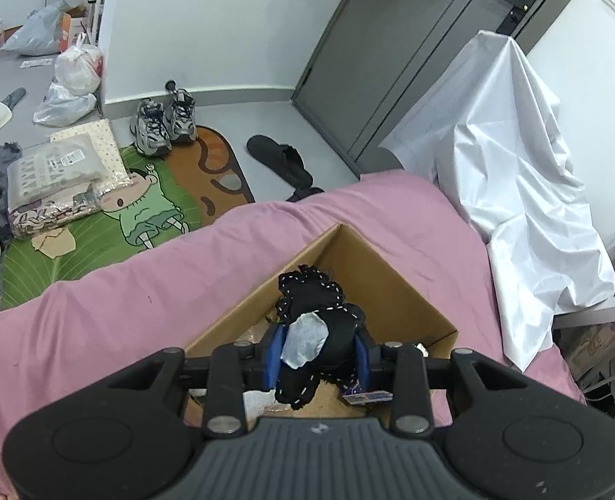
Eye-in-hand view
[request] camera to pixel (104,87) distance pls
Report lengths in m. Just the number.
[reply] 0.862
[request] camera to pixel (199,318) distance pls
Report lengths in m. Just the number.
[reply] 0.276
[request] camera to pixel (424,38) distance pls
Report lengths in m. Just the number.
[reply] 0.913
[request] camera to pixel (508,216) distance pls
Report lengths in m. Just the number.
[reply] 0.558
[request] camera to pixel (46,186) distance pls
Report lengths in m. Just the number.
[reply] 0.634
